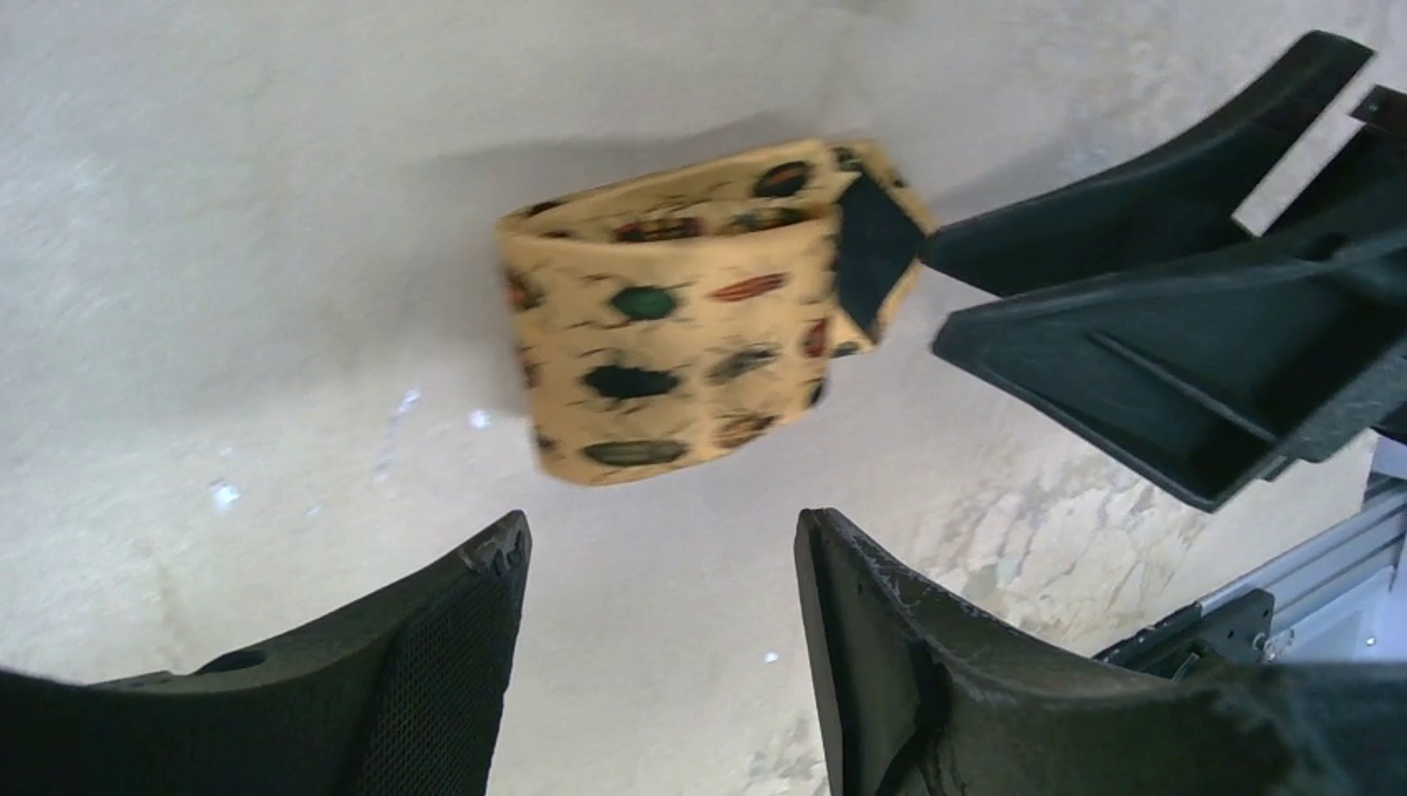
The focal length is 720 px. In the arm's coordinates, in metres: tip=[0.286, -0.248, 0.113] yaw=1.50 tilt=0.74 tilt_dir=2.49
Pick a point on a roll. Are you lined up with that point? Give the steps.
Roll: at (689, 332)
Spot straight below the gripper: (603, 462)
Error right in the picture ~ 0.019 m
Error up in the picture ~ 0.035 m
Picture right, in the arm's axes = (cos(yaw), sin(yaw)) = (cos(1.50), sin(1.50)) = (0.071, 0.997)
Picture up, in the arm's axes = (-sin(yaw), cos(yaw)) = (-0.997, 0.071)
Move = error right * picture right + error up * picture up = 0.019 * (0.071, 0.997) + 0.035 * (-0.997, 0.071) = (-0.034, 0.021) m
New position = tip + move = (0.286, -0.248) + (-0.034, 0.021) = (0.252, -0.227) m
Length of the move = sqrt((-0.034)**2 + 0.021**2) = 0.040 m
Lined up (within 0.02 m)? 0.040 >= 0.02, so no
